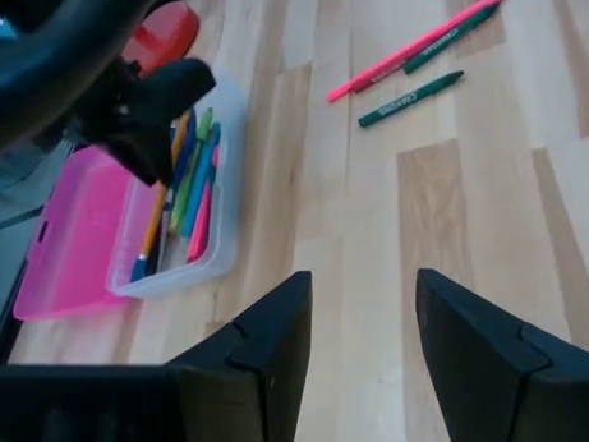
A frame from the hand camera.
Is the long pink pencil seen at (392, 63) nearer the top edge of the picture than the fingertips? yes
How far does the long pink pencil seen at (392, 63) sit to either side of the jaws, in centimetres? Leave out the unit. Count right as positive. +4.4
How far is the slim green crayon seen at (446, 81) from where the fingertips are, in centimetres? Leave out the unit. 25.3
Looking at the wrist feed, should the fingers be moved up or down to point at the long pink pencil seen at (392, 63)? up
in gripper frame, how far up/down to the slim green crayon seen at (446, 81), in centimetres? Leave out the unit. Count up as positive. +4.7
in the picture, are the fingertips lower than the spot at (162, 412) no
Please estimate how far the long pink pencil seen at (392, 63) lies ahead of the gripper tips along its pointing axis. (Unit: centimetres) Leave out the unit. 28.1
